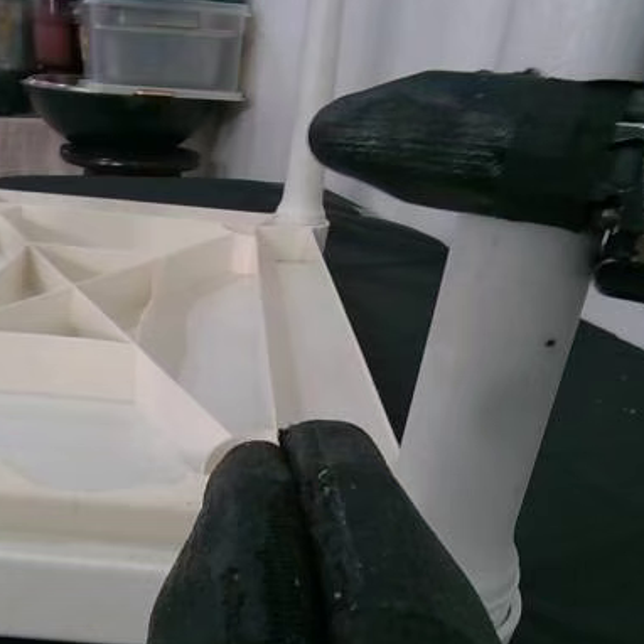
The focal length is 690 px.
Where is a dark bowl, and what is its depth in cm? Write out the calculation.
Location: (93, 118)
Edge pixels: (32, 104), (195, 130)
Size in the image = √((195 − 32)² + (130 − 104)²) = 165 px
Real size ≈ 23.5 cm
Depth = focal length × real size / size in the image = 690 × 23.5 / 165 = 98.3 cm
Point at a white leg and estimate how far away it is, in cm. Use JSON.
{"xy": [516, 279], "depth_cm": 14.4}
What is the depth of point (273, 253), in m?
0.500
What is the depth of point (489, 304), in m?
0.151
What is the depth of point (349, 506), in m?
0.071
